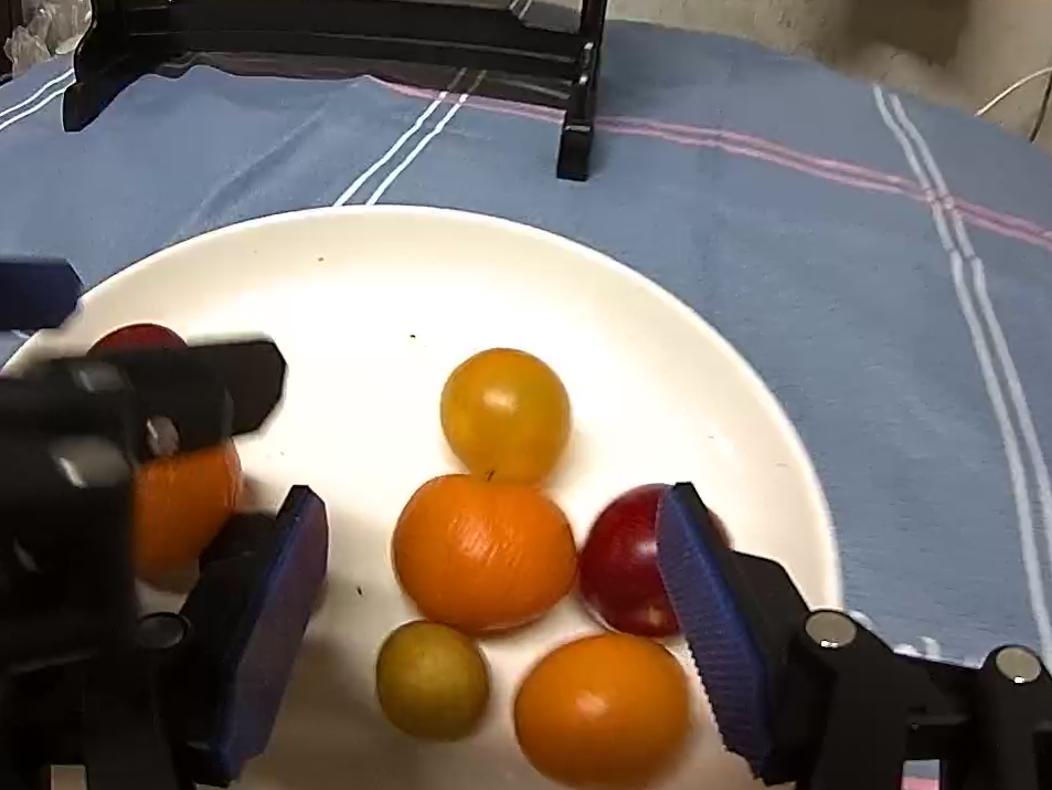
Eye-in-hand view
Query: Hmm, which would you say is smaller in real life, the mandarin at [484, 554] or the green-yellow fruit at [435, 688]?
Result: green-yellow fruit
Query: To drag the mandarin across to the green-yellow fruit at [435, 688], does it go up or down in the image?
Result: down
